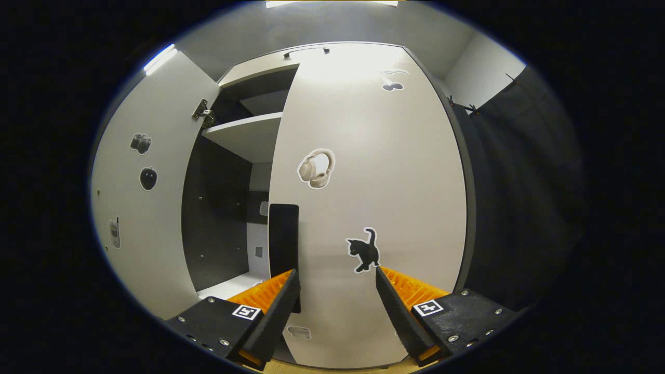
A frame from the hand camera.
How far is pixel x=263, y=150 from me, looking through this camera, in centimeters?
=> Roughly 41.3 centimeters
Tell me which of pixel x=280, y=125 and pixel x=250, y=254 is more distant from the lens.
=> Pixel x=250, y=254
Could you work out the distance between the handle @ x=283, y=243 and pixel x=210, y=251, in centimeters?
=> Roughly 32.9 centimeters
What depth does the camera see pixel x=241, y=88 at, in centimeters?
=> Roughly 30.7 centimeters
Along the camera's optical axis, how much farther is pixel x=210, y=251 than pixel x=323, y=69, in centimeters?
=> Roughly 8.0 centimeters
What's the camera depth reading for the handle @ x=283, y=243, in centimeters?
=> Roughly 14.9 centimeters
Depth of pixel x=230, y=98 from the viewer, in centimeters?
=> Roughly 32.9 centimeters
